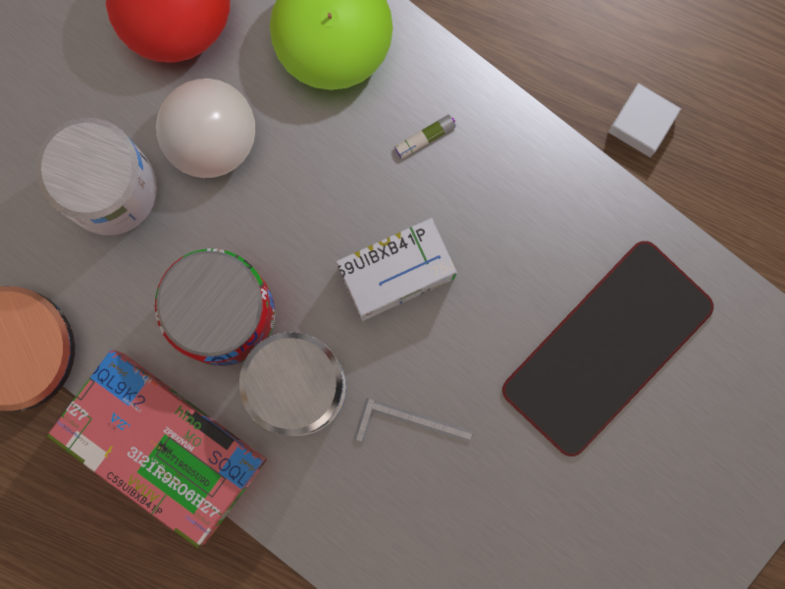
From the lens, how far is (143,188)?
1.498 metres

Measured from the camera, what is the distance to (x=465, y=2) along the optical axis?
5.204 feet

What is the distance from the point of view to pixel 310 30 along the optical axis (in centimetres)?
150.6

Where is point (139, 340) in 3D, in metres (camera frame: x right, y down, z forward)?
(-0.175, 0.032, 1.568)

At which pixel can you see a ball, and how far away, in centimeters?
[205,128], 151.0 centimeters

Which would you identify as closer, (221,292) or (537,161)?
(221,292)

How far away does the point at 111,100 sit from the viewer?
5.180 ft

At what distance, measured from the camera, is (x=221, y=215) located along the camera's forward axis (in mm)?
1574

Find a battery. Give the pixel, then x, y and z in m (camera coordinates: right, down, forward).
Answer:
(425, 136), at (0.023, -0.109, 1.567)

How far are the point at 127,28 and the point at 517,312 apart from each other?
12.97 inches

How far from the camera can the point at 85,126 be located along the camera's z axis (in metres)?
1.455

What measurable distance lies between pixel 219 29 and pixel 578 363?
0.334 metres

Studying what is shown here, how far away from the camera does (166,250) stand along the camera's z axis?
157.2 centimetres

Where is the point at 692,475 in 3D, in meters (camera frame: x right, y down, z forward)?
(0.206, 0.125, 1.563)

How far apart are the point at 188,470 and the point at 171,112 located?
240mm

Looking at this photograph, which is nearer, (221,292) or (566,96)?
(221,292)

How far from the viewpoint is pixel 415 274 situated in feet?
4.944

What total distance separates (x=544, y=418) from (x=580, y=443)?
30 mm
